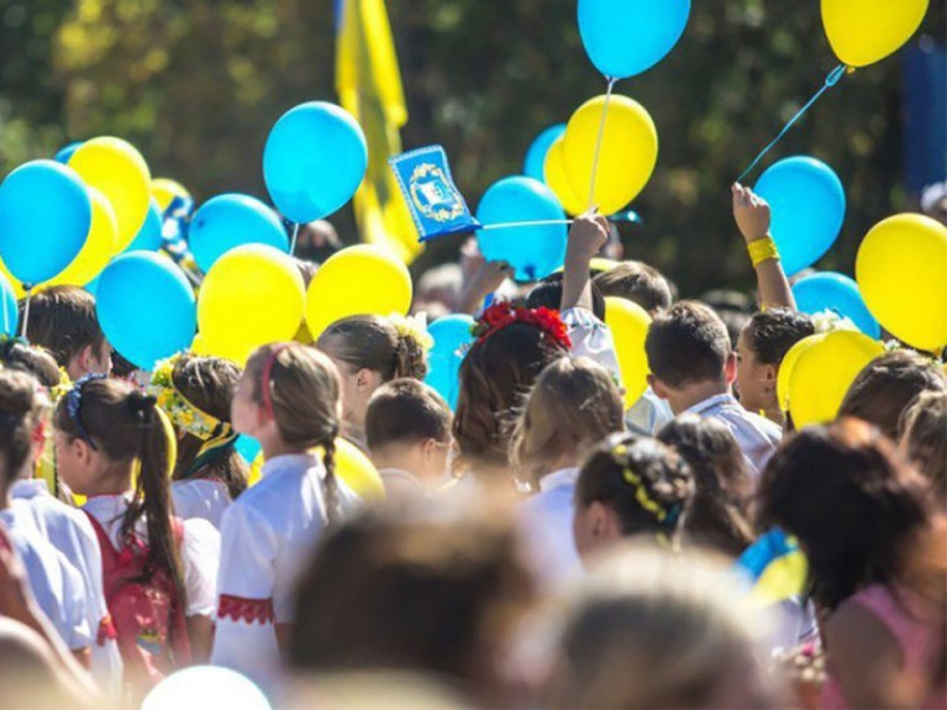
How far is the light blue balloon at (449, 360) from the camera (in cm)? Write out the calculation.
Opposite edges: (461, 314), (451, 407)
True span ≈ 34.1 cm
Span in the image = √((461 - 451)² + (407 - 314)²) = 94 px
Focal length ≈ 3870 px
Distance = focal length · true span / span in the image = 3870 · 34.1 / 94 = 1403.9 cm
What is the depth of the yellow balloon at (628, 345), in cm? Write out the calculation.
Opposite edges: (628, 299), (628, 408)
True span ≈ 37.2 cm
Span in the image = 408 - 299 = 109 px
Distance = focal length · true span / span in the image = 3870 · 37.2 / 109 = 1320.8 cm
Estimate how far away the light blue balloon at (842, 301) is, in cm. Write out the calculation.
Opposite edges: (794, 295), (880, 326)
True span ≈ 36.9 cm
Span in the image = √((880 - 794)² + (326 - 295)²) = 91 px
Distance = focal length · true span / span in the image = 3870 · 36.9 / 91 = 1569.3 cm
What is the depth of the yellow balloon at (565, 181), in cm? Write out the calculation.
Opposite edges: (548, 150), (586, 210)
True span ≈ 31.7 cm
Span in the image = √((586 - 548)² + (210 - 150)²) = 71 px
Distance = focal length · true span / span in the image = 3870 · 31.7 / 71 = 1727.9 cm
